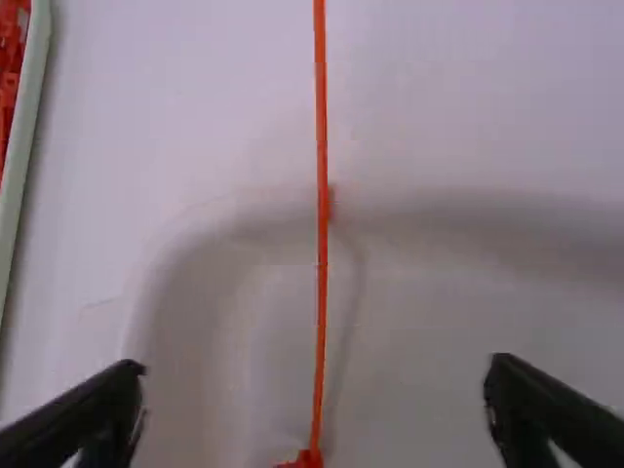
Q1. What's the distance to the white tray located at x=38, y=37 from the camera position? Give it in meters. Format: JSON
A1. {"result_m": 0.200}

